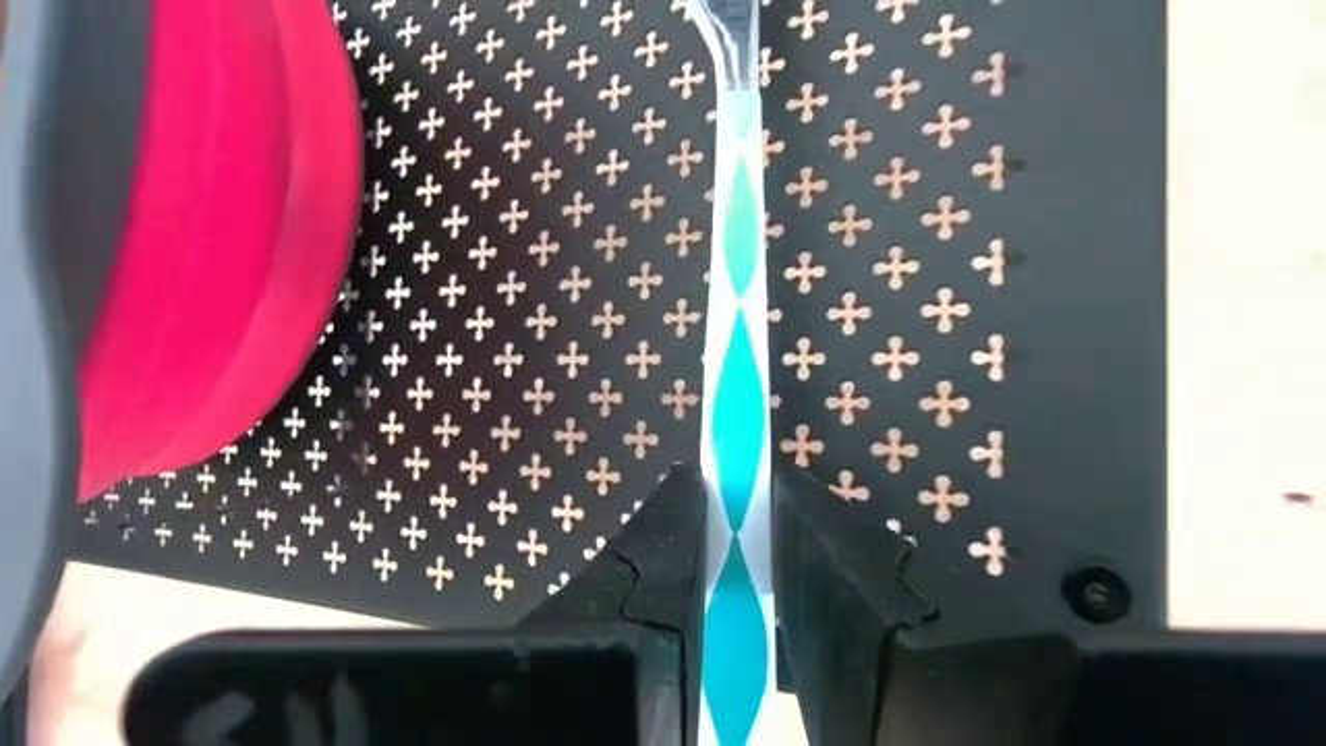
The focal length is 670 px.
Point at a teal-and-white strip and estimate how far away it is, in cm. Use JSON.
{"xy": [734, 432], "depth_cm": 10.8}
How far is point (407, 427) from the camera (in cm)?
15.9
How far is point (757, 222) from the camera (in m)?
0.11
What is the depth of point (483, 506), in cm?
15.0
